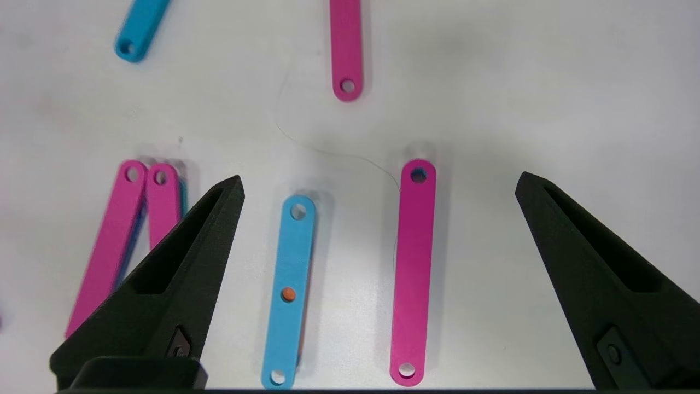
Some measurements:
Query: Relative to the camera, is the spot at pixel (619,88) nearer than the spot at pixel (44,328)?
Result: yes
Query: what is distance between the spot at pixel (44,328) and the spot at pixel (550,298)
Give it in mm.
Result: 329 millimeters
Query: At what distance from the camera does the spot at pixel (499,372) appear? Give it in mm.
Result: 206 millimeters
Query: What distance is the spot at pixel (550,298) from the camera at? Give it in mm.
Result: 203 millimeters
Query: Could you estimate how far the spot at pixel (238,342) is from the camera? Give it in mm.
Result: 227 millimeters
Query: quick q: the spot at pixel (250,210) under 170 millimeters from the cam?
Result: no
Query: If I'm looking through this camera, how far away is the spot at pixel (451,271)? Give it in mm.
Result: 210 millimeters
